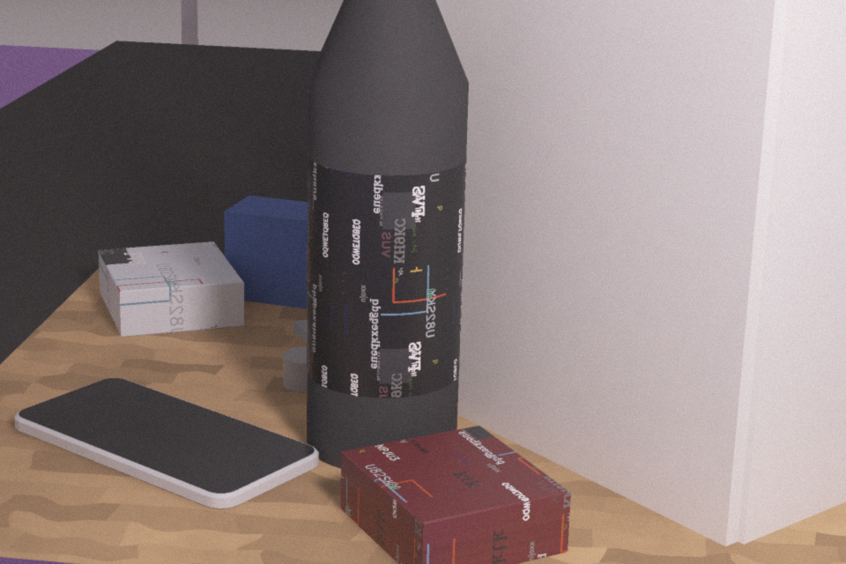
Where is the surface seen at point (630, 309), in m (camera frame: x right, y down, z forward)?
(0.096, 0.013, 0.785)

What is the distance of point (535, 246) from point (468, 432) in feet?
0.320

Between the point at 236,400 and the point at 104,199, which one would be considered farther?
the point at 104,199

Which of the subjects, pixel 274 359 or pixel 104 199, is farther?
pixel 104 199

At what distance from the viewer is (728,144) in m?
0.721

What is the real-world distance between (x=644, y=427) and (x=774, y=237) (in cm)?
12.0

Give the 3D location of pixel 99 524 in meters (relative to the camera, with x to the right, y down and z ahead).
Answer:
(-0.146, 0.110, 0.770)

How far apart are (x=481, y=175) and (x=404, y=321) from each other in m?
0.093

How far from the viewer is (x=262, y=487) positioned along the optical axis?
2.626 feet

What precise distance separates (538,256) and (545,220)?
0.064 feet

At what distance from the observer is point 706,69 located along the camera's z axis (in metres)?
0.722

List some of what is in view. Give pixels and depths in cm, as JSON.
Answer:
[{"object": "box", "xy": [455, 500], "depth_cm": 73.3}]

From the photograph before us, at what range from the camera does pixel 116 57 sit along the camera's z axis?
5.865ft

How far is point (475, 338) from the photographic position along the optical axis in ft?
2.880

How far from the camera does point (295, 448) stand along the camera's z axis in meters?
0.834

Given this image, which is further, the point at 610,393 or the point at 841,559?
the point at 610,393

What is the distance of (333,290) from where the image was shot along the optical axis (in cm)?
80.7

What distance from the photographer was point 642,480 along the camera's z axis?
2.623ft
